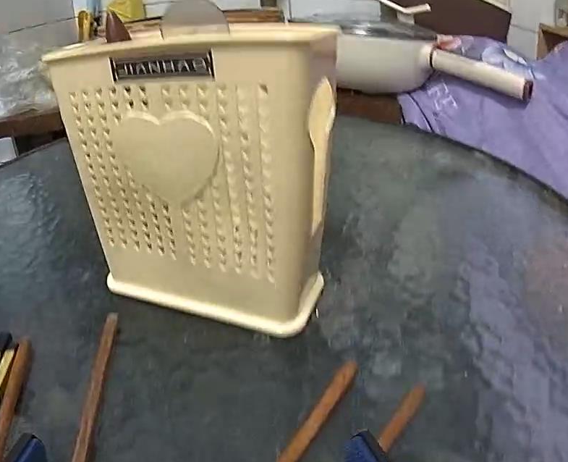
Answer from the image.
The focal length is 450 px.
1. Can you tell if point (61, 295) is more than 35 centimetres away from the camera? Yes or no?
No
2. Tell me how far into the scene point (475, 47) sits, measured from the camera. A rough figure will do. Spell it out.
Seventy-one centimetres
3. Of the two, point (98, 356) and point (307, 114), which one is farther back?
Point (98, 356)
4. Along the viewing direction, how far away is point (25, 371)? A rough figure will do. Spell it out.
Twenty-one centimetres
